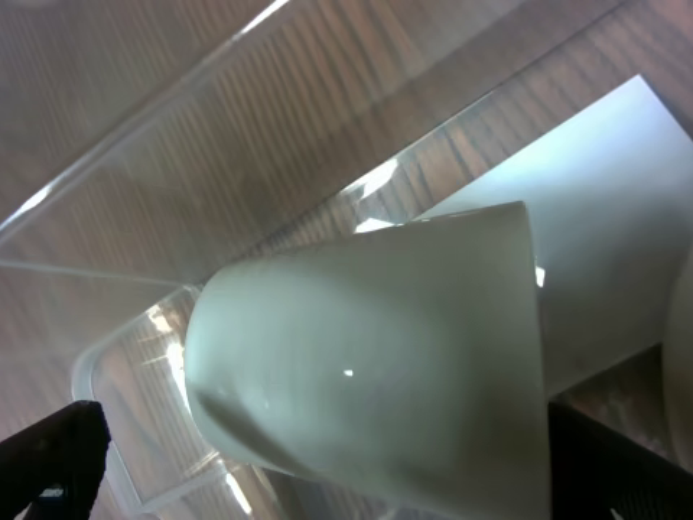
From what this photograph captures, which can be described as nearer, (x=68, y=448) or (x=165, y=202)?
(x=68, y=448)

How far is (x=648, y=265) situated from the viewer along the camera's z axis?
0.497 feet

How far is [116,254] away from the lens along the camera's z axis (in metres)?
0.198

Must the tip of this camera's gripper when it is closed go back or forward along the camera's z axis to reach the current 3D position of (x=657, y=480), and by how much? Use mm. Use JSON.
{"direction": "back", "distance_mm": 29}

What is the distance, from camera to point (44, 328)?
8.10 inches

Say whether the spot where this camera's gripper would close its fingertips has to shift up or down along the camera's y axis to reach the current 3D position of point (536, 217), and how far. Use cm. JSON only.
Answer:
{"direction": "up", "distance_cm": 4.9}

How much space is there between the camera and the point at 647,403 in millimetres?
152

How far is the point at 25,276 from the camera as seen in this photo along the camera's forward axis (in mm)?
209

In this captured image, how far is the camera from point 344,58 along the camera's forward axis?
0.179 metres

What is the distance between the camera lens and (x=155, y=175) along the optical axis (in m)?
0.195

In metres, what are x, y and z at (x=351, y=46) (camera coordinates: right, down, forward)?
(0.002, -0.081, 0.178)

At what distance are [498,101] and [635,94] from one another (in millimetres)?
41

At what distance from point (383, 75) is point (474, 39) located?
3.4 centimetres

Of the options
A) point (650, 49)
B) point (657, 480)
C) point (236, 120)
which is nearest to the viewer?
point (657, 480)

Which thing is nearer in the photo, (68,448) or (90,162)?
(68,448)

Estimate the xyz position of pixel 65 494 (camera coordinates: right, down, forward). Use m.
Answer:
(-0.050, 0.042, 0.079)

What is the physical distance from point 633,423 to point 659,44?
0.121 metres

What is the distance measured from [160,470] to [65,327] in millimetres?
77

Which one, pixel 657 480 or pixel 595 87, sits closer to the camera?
pixel 657 480

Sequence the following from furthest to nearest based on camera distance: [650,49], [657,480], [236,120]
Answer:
[236,120] > [650,49] > [657,480]

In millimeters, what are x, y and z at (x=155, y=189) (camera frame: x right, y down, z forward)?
(-82, -30, 195)

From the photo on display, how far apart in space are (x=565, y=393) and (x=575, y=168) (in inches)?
2.90

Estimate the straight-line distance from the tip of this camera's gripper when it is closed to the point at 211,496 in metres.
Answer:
0.117

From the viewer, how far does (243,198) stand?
0.610 feet

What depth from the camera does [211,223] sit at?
189mm

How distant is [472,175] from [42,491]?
148mm

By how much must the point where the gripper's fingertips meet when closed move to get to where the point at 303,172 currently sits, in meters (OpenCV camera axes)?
(-0.010, -0.068, 0.086)
